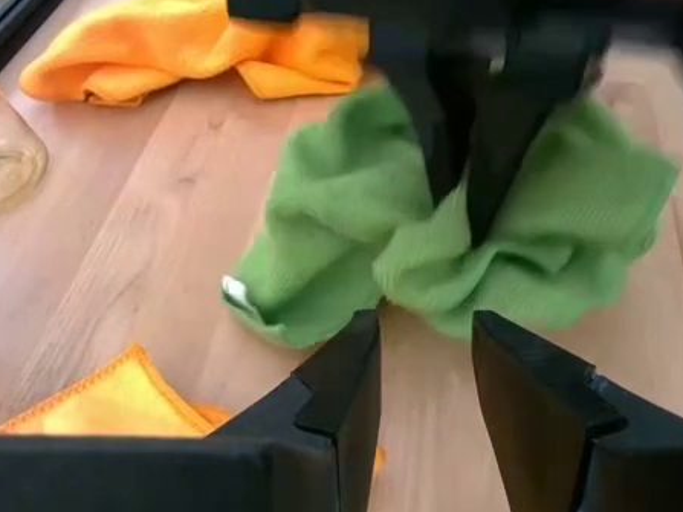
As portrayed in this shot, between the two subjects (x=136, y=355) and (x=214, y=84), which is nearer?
(x=136, y=355)

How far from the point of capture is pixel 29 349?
26.9cm

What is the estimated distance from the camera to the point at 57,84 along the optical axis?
36.1 cm

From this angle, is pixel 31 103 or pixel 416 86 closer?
pixel 416 86

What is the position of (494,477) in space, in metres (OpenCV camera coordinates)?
(0.064, 0.092, 0.201)

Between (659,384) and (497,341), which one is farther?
(659,384)

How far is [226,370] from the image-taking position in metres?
0.246

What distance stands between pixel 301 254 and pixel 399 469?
10.0 centimetres

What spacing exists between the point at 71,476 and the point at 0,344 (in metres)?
0.286

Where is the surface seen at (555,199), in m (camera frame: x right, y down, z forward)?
(0.078, -0.021, 0.175)

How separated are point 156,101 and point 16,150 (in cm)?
9.5

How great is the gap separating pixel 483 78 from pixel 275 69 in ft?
0.708

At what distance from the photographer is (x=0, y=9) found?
43.4 cm

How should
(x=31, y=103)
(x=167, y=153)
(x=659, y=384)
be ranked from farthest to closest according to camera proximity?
(x=31, y=103)
(x=167, y=153)
(x=659, y=384)

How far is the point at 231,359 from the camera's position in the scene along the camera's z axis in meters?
0.249

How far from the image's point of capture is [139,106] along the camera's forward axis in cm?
36.9

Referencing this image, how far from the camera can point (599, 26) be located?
126 millimetres

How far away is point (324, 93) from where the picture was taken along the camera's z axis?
0.347 metres

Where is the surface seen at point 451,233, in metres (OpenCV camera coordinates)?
(0.039, -0.008, 0.172)

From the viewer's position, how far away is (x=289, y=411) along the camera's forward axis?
6.4 cm

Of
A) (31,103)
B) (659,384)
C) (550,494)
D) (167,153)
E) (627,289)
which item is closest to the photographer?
(550,494)

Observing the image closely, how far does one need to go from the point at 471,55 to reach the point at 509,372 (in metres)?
0.114

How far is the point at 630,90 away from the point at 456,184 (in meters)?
0.214
